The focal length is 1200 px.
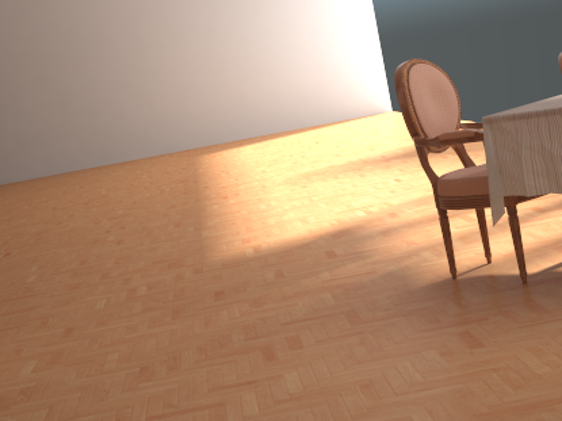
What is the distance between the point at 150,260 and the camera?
23.9ft

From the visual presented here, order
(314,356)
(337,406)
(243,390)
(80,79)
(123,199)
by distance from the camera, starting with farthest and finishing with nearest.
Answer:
1. (80,79)
2. (123,199)
3. (314,356)
4. (243,390)
5. (337,406)

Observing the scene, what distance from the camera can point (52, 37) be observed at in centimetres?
1885

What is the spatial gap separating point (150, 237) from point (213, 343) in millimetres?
3807

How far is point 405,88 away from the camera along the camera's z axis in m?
4.99

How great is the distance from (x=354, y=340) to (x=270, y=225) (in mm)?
3622

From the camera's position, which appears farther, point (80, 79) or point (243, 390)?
point (80, 79)

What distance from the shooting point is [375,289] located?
16.9ft

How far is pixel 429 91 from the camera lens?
5104mm

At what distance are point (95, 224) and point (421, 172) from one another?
9.08 ft

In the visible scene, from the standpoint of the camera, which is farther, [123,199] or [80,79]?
[80,79]

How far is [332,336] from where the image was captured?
14.6 ft

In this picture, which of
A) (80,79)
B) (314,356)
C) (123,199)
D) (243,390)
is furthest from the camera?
(80,79)

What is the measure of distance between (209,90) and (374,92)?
2.66 metres

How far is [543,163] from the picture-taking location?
438cm

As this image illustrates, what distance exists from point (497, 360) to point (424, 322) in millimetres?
680

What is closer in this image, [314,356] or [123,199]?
[314,356]

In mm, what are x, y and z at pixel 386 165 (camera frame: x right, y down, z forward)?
(916, -392, 10484)

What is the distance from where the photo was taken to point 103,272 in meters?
7.13

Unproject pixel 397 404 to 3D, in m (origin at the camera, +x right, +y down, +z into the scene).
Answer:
(0.33, 0.54, 3.47)

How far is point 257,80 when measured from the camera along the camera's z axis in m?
19.1

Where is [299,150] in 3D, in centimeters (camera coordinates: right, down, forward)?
(22, -71, 1426)
